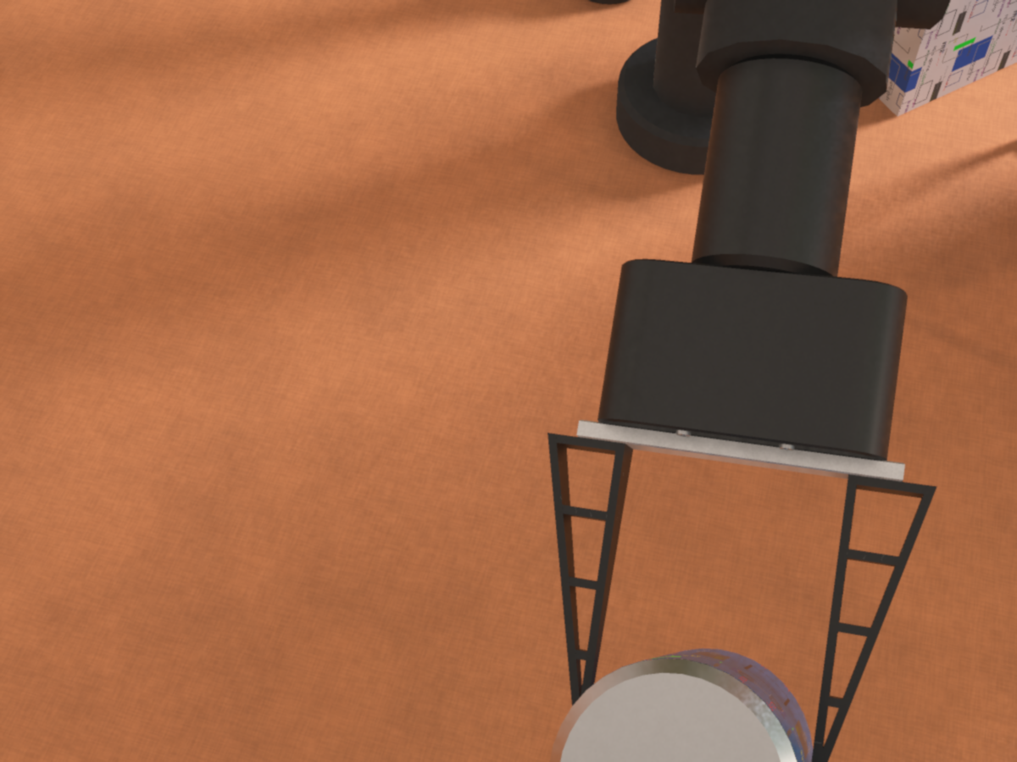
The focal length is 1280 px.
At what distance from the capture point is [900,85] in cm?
88.6

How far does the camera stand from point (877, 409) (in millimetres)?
410

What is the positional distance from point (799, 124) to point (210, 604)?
440mm

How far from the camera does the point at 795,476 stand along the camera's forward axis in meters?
0.75

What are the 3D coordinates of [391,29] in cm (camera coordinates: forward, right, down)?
(96.7, -8.9, -26.6)

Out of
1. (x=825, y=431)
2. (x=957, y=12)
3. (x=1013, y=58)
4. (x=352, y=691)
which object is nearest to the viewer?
(x=825, y=431)

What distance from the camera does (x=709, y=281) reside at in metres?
0.43

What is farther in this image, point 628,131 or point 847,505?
point 628,131

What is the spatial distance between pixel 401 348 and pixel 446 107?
21.3cm

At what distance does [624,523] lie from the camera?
0.73 m

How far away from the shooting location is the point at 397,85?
933mm

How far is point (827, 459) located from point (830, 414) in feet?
0.06

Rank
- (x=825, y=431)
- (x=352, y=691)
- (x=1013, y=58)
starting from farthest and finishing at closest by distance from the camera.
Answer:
(x=1013, y=58), (x=352, y=691), (x=825, y=431)

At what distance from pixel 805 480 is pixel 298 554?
0.29 metres

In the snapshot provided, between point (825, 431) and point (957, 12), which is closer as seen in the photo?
point (825, 431)

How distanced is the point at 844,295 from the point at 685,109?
18.50 inches

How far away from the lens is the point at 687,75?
0.83 metres

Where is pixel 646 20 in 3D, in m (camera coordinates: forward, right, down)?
(0.966, 0.104, -0.272)

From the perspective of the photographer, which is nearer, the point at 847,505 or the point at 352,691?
the point at 847,505

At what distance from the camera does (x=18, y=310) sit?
2.711 ft

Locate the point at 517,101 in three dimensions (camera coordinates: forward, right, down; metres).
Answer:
(0.922, 0.006, -0.202)

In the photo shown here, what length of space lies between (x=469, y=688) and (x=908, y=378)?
12.96 inches

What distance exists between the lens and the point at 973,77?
916 millimetres
